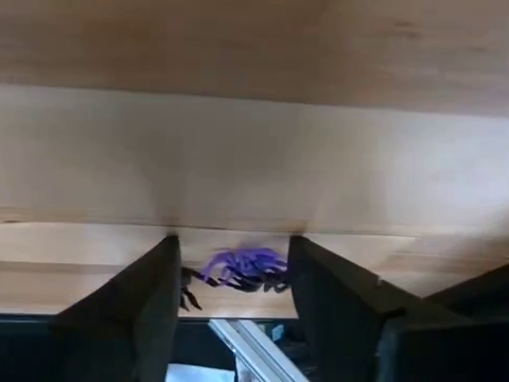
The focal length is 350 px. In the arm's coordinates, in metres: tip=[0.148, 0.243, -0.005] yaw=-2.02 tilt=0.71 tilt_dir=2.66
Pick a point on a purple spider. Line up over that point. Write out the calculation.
Purple spider: at (245, 268)
Going straight down, the gripper lands at: (240, 245)
Gap right in the image ~ 0.003 m
Gap up in the image ~ -0.015 m
Image right, in the arm's axes = (cos(yaw), sin(yaw)) = (cos(-2.02), sin(-2.02)) = (-0.434, -0.901)
Image up, in the arm's axes = (-sin(yaw), cos(yaw)) = (0.901, -0.434)
Move = gap right * image right + gap up * image up = 0.003 * (-0.434, -0.901) + (-0.015) * (0.901, -0.434) = (-0.015, 0.004) m
Target = tip + move = (0.148, 0.243) + (-0.015, 0.004) = (0.133, 0.247) m
Distance to move = sqrt((-0.015)**2 + 0.004**2) = 0.016 m
Lined up before moving (within 0.02 m)? 0.016 < 0.02, so yes
